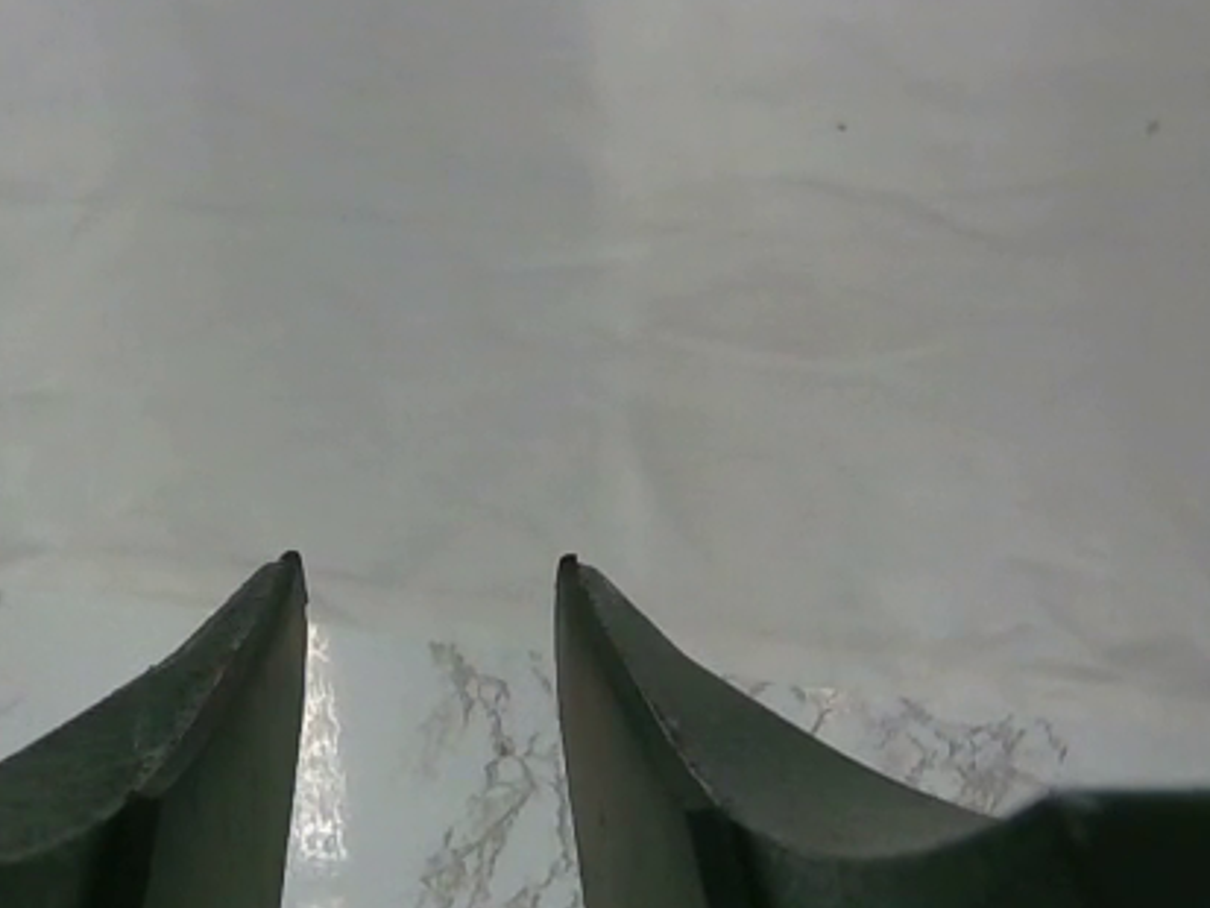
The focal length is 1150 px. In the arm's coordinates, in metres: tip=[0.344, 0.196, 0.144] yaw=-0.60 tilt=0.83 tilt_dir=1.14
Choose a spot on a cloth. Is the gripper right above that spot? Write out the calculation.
Cloth: pixel (432, 162)
Where the gripper would land: (532, 488)
Gap right in the image ≈ -0.023 m
Gap up in the image ≈ 0.078 m
Image right, in the arm's axes = (cos(yaw), sin(yaw)) = (cos(-0.60), sin(-0.60)) = (0.825, -0.565)
Image up, in the arm's axes = (-sin(yaw), cos(yaw)) = (0.565, 0.825)
Move = gap right * image right + gap up * image up = -0.023 * (0.825, -0.565) + 0.078 * (0.565, 0.825) = (0.025, 0.077) m
New position = tip + move = (0.344, 0.196) + (0.025, 0.077) = (0.369, 0.273) m
Length of the move = sqrt(0.025^2 + 0.077^2) = 0.081 m
Lined up (within 0.02 m)? 0.081 >= 0.02, so no
